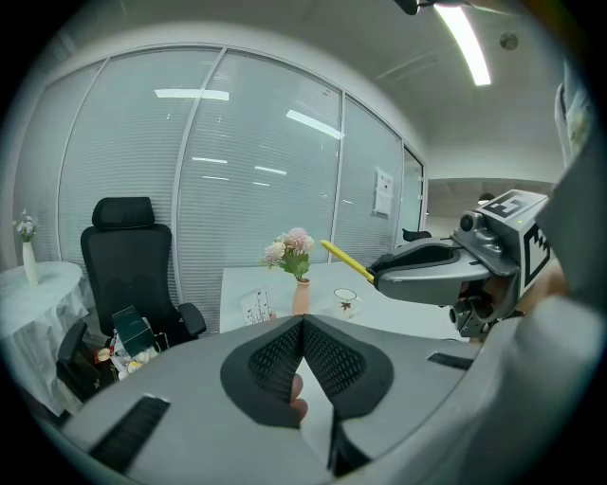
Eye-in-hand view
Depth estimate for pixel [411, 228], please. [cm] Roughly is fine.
205 cm
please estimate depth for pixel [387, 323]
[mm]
434 mm
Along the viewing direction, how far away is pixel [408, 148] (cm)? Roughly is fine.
166 cm
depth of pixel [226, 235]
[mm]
809 mm
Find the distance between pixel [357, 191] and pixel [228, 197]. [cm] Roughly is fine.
107 cm
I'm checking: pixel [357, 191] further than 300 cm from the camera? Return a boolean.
False
